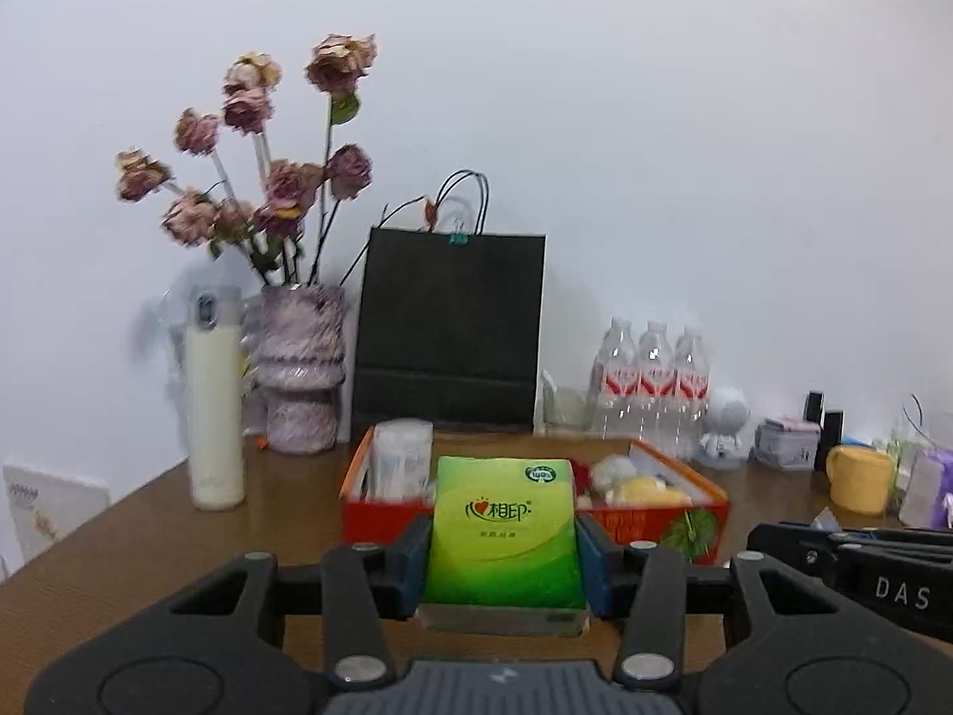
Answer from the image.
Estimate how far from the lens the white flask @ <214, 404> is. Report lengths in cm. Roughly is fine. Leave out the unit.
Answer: 43
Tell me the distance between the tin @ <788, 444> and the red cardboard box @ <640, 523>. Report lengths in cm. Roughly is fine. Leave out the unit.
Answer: 54
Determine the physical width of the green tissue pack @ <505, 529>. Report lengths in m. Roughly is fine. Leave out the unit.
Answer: 0.04
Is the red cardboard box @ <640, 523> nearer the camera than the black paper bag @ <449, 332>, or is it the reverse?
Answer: red cardboard box
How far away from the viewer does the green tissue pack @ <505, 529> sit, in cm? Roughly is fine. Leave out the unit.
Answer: 13
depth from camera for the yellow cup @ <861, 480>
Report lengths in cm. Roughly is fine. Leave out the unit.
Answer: 55
